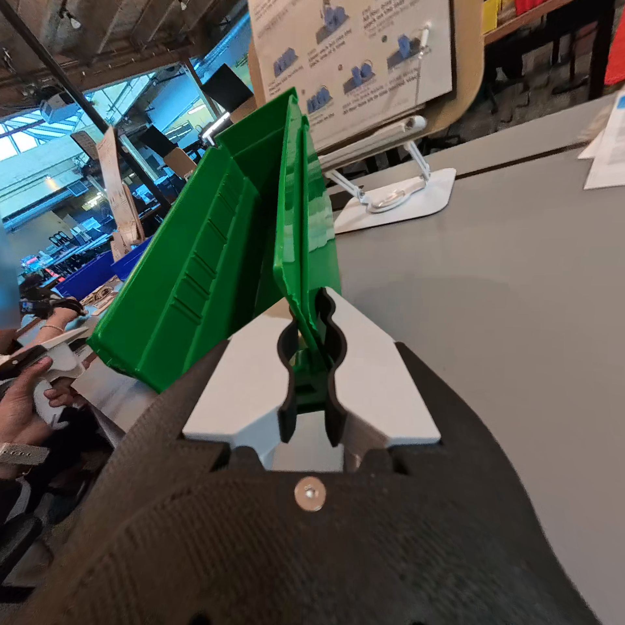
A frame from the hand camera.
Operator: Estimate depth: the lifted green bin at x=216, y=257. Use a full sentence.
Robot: The lifted green bin at x=216, y=257 is at a depth of 0.229 metres.
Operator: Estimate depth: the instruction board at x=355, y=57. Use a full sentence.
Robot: The instruction board at x=355, y=57 is at a depth of 0.349 metres.
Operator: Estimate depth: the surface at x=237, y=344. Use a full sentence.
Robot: The surface at x=237, y=344 is at a depth of 0.092 metres.
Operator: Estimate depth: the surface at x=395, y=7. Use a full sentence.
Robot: The surface at x=395, y=7 is at a depth of 0.308 metres.
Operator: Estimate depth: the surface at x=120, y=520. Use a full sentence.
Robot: The surface at x=120, y=520 is at a depth of 0.049 metres.
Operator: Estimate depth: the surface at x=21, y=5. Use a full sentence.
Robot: The surface at x=21, y=5 is at a depth of 3.468 metres.
